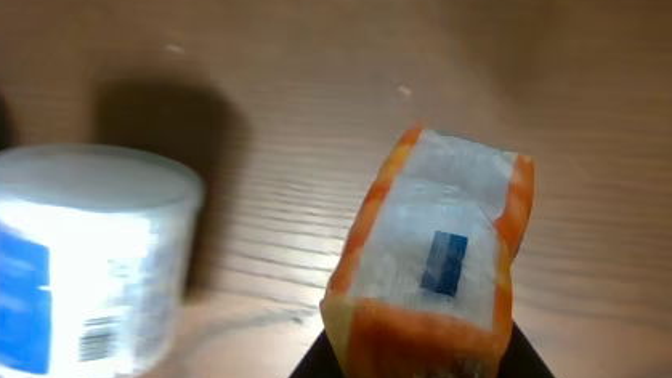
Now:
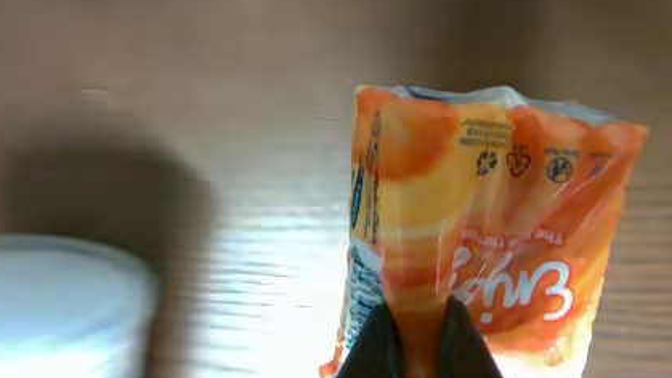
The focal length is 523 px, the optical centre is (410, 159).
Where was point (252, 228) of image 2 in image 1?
[278, 153]
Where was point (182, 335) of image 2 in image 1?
[222, 229]
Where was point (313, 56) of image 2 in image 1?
[328, 27]
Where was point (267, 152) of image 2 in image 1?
[291, 97]
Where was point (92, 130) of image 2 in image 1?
[165, 73]
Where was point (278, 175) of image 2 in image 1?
[298, 114]
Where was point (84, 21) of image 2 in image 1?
out of view
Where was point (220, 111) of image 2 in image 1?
[258, 64]
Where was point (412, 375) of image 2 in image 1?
on the gripper
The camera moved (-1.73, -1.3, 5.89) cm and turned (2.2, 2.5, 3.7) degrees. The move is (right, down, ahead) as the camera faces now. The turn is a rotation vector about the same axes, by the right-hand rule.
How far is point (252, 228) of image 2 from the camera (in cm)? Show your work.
Match in image 1: (278, 153)
Lens distortion: small
Corrected for the turn = (278, 153) rotated by (-2.2, -2.5, -3.7) degrees = (254, 183)
Disparity in y = 183 - 228 = -45 px
Pixels from centre = 183 - 159 = 24 px
Depth = (focal length * move down - pixels from centre * move ahead) / disparity = (523 * (-1.3) - 24 * 5.89) / (-45) = (-679.9 - 141.36) / (-45) = -821.26 / (-45) = 18.3 cm
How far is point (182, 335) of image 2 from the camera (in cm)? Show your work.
Match in image 1: (222, 229)
Lens distortion: small
Corrected for the turn = (222, 229) rotated by (-2.2, -2.5, -3.7) degrees = (200, 264)
Disparity in y = 264 - 335 = -71 px
Pixels from centre = 264 - 159 = 105 px
Depth = (focal length * move down - pixels from centre * move ahead) / disparity = (523 * (-1.3) - 105 * 5.89) / (-71) = (-679.9 - 618.45) / (-71) = -1298.35 / (-71) = 18.3 cm
